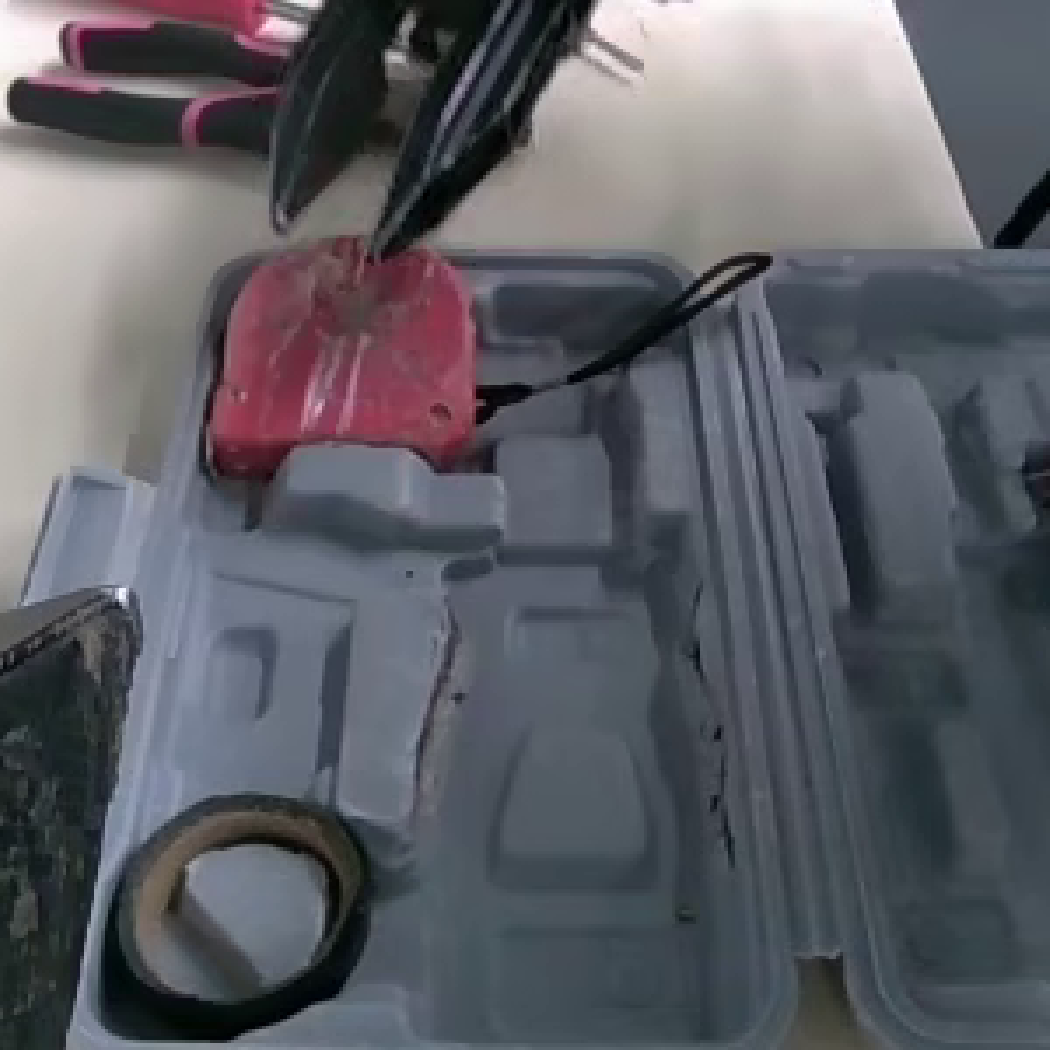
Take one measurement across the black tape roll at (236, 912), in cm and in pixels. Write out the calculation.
Actual size ≈ 3.8 cm
Endpoints: (236, 796), (236, 1034)
Apparent size = 1034 - 796 = 238 px
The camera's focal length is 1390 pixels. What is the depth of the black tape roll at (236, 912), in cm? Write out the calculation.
Distance from the camera = focal length × actual size / apparent size = 1390 × 3.8 / 238 = 22.2 cm
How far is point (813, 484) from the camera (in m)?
0.285
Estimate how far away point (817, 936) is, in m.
0.216
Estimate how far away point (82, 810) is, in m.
0.089
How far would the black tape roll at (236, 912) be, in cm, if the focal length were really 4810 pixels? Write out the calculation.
Distance from the camera = focal length × actual size / apparent size = 4810 × 3.8 / 238 = 76.8 cm
